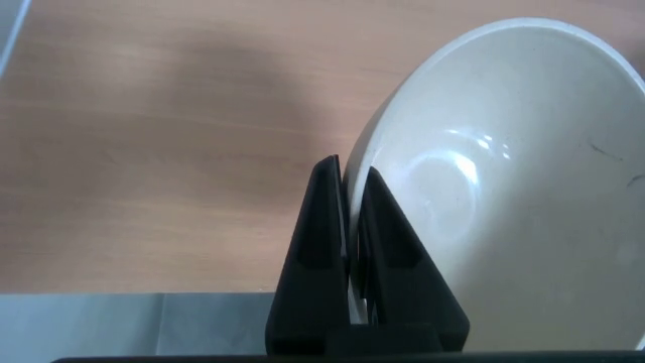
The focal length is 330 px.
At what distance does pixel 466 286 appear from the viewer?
16.6cm

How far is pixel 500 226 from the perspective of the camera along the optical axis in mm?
170
